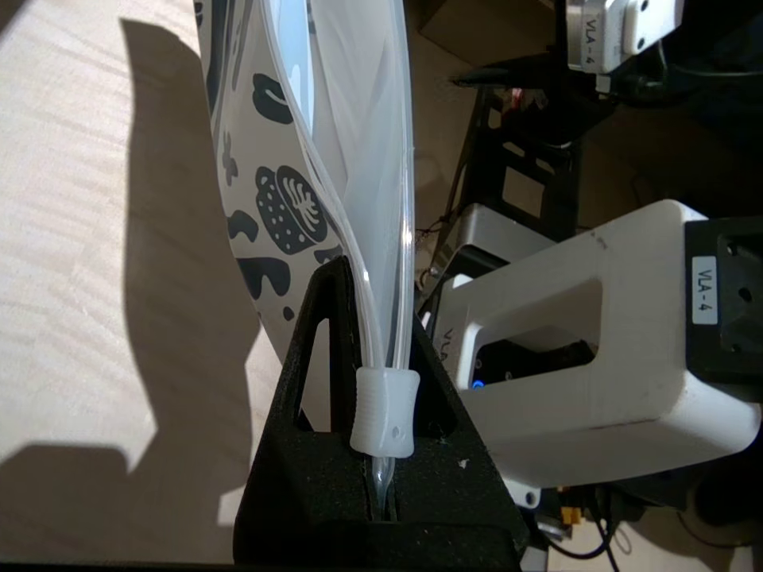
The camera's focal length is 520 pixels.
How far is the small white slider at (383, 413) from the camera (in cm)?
8.0
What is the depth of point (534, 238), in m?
0.556
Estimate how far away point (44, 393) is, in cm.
21.5
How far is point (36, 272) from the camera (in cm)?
22.6
